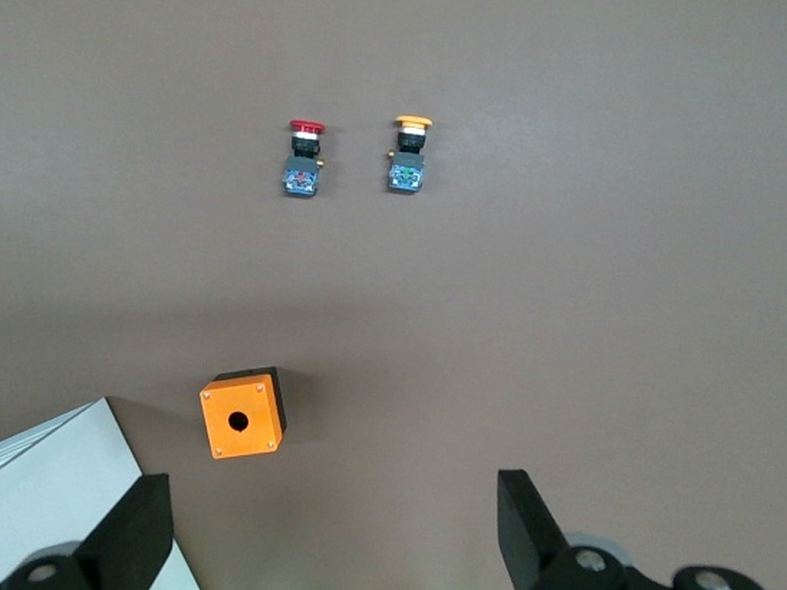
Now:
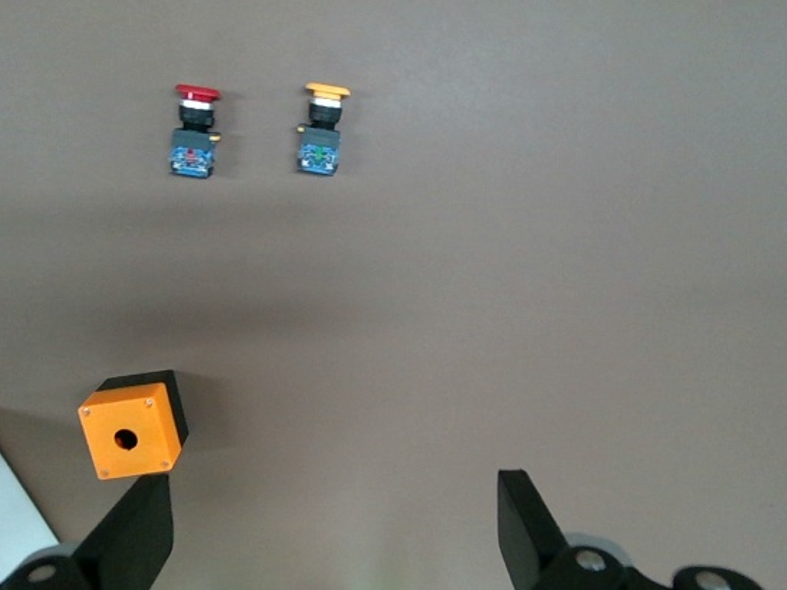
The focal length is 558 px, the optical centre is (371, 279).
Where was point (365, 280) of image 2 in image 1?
[445, 285]
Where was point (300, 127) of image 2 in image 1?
[391, 152]
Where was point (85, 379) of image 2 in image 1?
[200, 375]
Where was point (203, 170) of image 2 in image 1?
[310, 189]
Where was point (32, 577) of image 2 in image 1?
on the gripper
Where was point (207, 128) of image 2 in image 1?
[314, 155]
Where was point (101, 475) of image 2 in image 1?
[215, 455]
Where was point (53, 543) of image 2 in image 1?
hidden
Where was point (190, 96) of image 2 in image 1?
[301, 129]
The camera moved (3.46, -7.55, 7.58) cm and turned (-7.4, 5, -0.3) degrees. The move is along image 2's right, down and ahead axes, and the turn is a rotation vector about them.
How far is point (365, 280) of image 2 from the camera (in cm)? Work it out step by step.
Same point in image 1: (445, 285)
Lens distortion: small
Without the rotation = (445, 285) rotated by (7.4, -5, 0.3) degrees = (396, 213)
Parallax in y = 213 - 280 = -67 px
Pixels from centre = 213 - 279 = -66 px
Depth = (focal length · move down - pixels from centre · move ahead) / parallax = (558 · (-7.55) - (-66) · 7.58) / (-67) = (-4212.9 - (-500.28)) / (-67) = -3712.62 / (-67) = 55.4 cm
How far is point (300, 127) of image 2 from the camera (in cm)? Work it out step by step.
Same point in image 1: (391, 152)
Lens distortion: small
Without the rotation = (391, 152) rotated by (7.4, -5, 0.3) degrees = (343, 73)
Parallax in y = 73 - 127 = -54 px
Pixels from centre = 73 - 279 = -206 px
Depth = (focal length · move down - pixels from centre · move ahead) / parallax = (558 · (-7.55) - (-206) · 7.58) / (-54) = (-4212.9 - (-1561.48)) / (-54) = -2651.42 / (-54) = 49.1 cm
